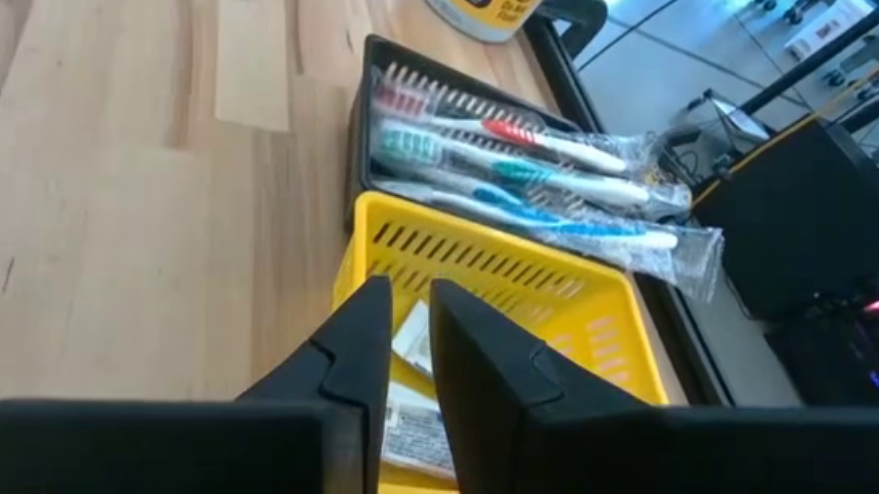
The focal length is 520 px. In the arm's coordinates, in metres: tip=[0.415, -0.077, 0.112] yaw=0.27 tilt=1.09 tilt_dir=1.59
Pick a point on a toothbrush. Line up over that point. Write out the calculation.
Toothbrush: pixel (412, 145)
Where the gripper would land: (257, 439)
Offset right in the image: about 0.052 m
Offset up in the image: about 0.143 m
Image right, in the arm's axes = (cos(yaw), sin(yaw)) = (cos(0.27), sin(0.27)) = (0.964, 0.267)
Image up, in the arm's axes = (-sin(yaw), cos(yaw)) = (-0.267, 0.964)
Move = offset right * image right + offset up * image up = 0.052 * (0.964, 0.267) + 0.143 * (-0.267, 0.964) = (0.012, 0.152) m
New position = tip + move = (0.415, -0.077) + (0.012, 0.152) = (0.427, 0.075) m
Distance to move = sqrt(0.012^2 + 0.152^2) = 0.152 m
Lined up to begin with (within 0.02 m)? 0.152 >= 0.02, so no
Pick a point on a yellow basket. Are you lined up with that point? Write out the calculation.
Yellow basket: pixel (565, 295)
Where the gripper would land: (257, 439)
Offset right in the image: about 0.145 m
Offset up in the image: about 0.080 m
Image right, in the arm's axes = (cos(yaw), sin(yaw)) = (cos(0.27), sin(0.27)) = (0.964, 0.267)
Image up, in the arm's axes = (-sin(yaw), cos(yaw)) = (-0.267, 0.964)
Move = offset right * image right + offset up * image up = 0.145 * (0.964, 0.267) + 0.080 * (-0.267, 0.964) = (0.118, 0.116) m
New position = tip + move = (0.415, -0.077) + (0.118, 0.116) = (0.533, 0.039) m
Distance to move = sqrt(0.118^2 + 0.116^2) = 0.165 m
Lined up (within 0.02 m)? 0.165 >= 0.02, so no
